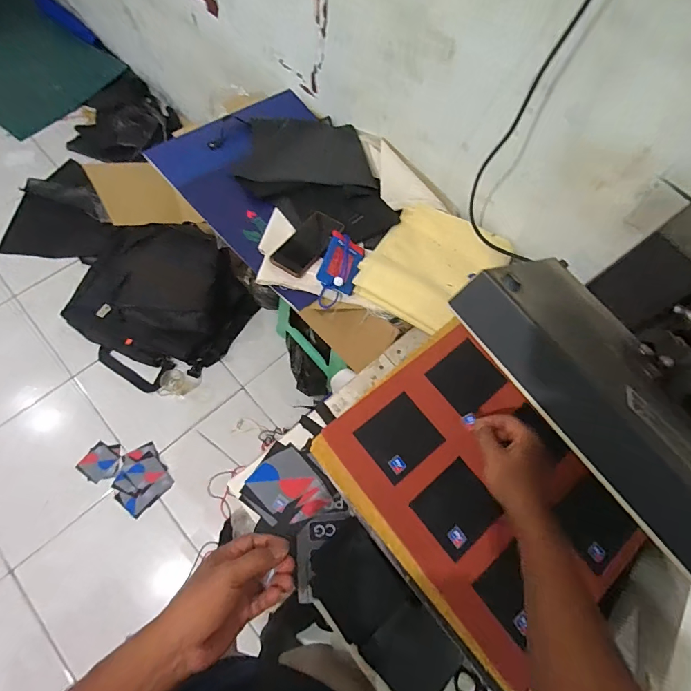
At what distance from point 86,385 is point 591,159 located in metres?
1.480

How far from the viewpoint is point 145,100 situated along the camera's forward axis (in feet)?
5.883

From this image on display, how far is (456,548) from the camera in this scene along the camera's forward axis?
1.632 ft

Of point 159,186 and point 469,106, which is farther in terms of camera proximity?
point 159,186

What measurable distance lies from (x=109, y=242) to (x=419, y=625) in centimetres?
154.6

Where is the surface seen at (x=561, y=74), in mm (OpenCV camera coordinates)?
(313, -392, 560)

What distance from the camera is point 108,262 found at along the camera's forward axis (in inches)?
54.82

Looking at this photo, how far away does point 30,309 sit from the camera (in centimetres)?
137.8

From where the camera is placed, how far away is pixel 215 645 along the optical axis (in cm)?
34.9

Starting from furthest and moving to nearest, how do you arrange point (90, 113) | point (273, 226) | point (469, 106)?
point (90, 113) → point (273, 226) → point (469, 106)

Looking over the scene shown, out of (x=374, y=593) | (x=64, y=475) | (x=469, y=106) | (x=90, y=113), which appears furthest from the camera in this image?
(x=90, y=113)

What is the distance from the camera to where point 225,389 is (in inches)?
51.34

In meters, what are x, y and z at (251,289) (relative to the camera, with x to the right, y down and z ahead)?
(-0.326, -0.195, 1.334)

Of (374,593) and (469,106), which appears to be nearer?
(374,593)

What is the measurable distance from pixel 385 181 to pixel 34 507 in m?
1.360

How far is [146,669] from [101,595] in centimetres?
106.2

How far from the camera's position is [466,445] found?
1.778 ft

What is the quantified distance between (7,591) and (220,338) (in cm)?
91.3

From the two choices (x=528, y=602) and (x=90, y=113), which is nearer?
(x=528, y=602)

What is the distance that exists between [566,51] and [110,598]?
63.22 inches

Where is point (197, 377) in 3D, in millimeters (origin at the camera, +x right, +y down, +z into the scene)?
(-506, 110, 1324)

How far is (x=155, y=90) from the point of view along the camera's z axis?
66.93 inches

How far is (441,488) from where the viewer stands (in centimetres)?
52.3
